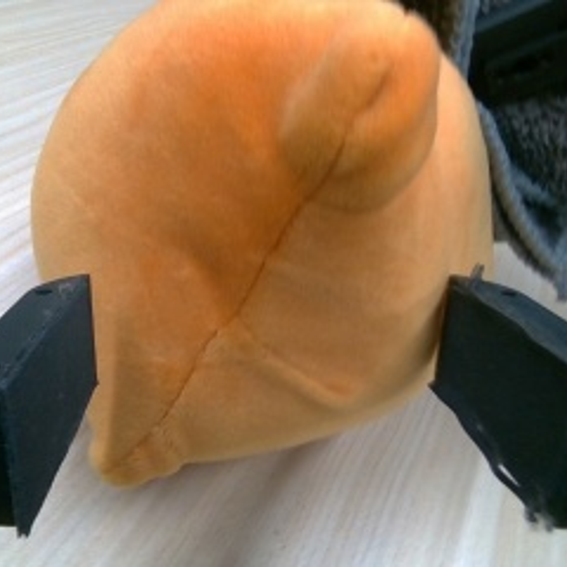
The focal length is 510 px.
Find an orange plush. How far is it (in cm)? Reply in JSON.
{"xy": [261, 185], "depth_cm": 9.3}
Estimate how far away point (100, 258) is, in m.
0.09
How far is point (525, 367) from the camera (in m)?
0.08
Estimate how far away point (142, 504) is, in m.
0.14
